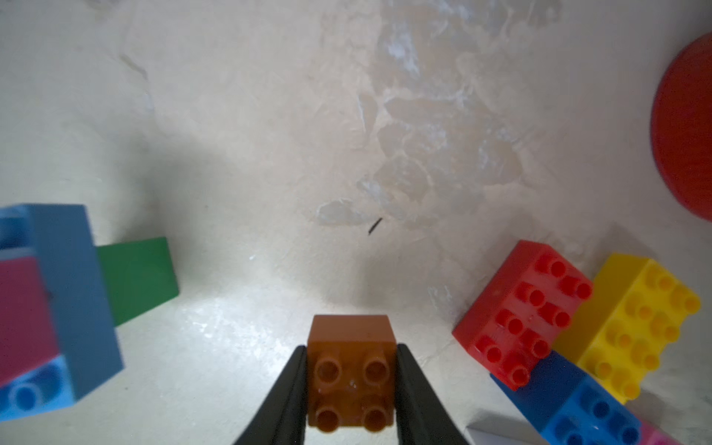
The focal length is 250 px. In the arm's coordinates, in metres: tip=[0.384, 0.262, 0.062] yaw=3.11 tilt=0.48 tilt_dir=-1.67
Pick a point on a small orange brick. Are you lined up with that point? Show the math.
Small orange brick: pixel (351, 381)
Spot straight below the gripper: (353, 363)
Gap right in the picture ≈ -0.001 m
Gap up in the picture ≈ 0.000 m
Picture right, in the arm's axes = (cos(yaw), sin(yaw)) = (cos(3.11), sin(3.11)) = (-1.000, 0.032)
Picture up, in the arm's axes = (-sin(yaw), cos(yaw)) = (-0.032, -1.000)
Move = gap right * picture right + gap up * picture up = -0.001 * (-1.000, 0.032) + 0.000 * (-0.032, -1.000) = (0.001, 0.000) m
New position = tip + move = (0.384, 0.262) + (0.001, 0.000) = (0.385, 0.262) m
Distance to move = sqrt(0.001^2 + 0.000^2) = 0.001 m
Lined up (within 0.02 m)? 0.001 < 0.02, so yes
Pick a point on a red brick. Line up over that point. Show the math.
Red brick: pixel (520, 308)
Spot straight below the gripper: (353, 363)
Gap right in the picture ≈ 0.085 m
Gap up in the picture ≈ 0.011 m
Picture right, in the arm's axes = (cos(yaw), sin(yaw)) = (cos(3.11), sin(3.11)) = (-1.000, 0.032)
Picture up, in the arm's axes = (-sin(yaw), cos(yaw)) = (-0.032, -1.000)
Move = gap right * picture right + gap up * picture up = 0.085 * (-1.000, 0.032) + 0.011 * (-0.032, -1.000) = (-0.085, -0.008) m
New position = tip + move = (0.384, 0.262) + (-0.085, -0.008) = (0.299, 0.254) m
Distance to move = sqrt((-0.085)^2 + (-0.008)^2) = 0.085 m
Already lined up (within 0.02 m)? 0.085 >= 0.02, so no
